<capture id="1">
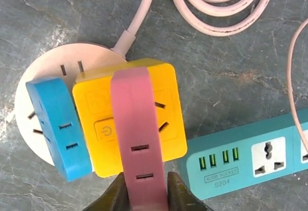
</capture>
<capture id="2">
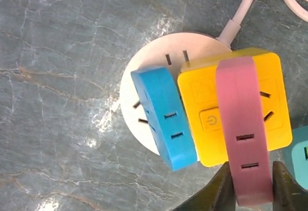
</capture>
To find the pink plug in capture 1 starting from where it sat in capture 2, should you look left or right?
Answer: left
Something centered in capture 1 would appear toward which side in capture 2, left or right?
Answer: right
